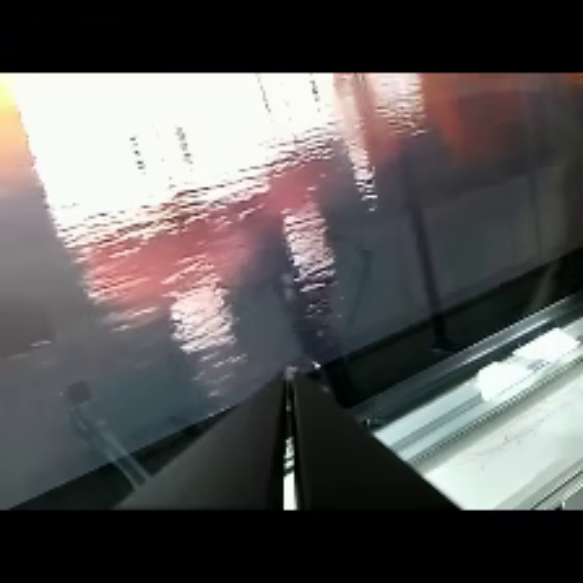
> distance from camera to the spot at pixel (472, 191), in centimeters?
around 45.5 cm
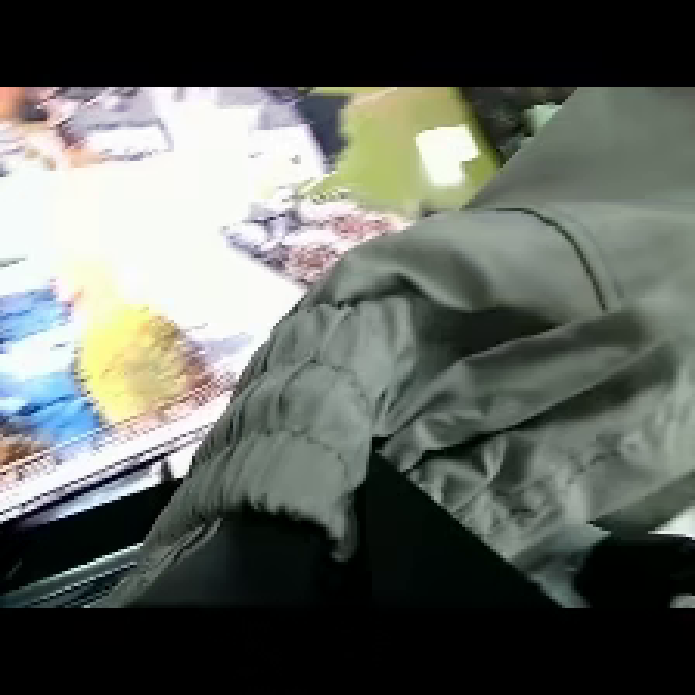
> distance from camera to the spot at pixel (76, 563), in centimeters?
around 50.3 cm
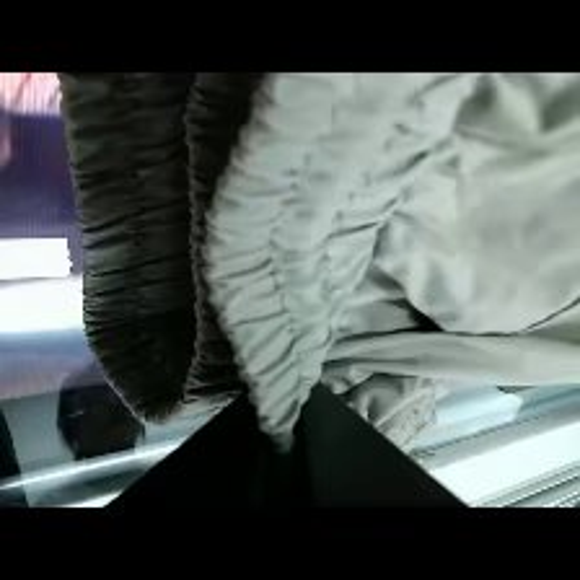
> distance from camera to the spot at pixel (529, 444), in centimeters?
around 43.0 cm
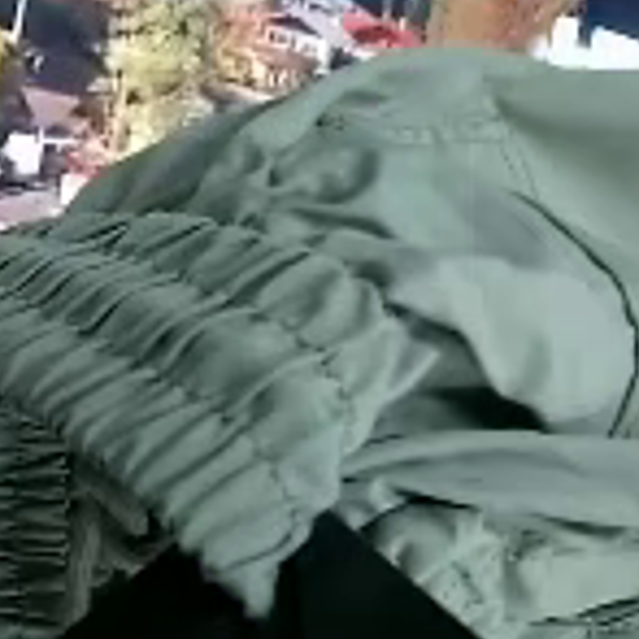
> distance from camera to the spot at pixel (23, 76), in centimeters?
around 28.6 cm
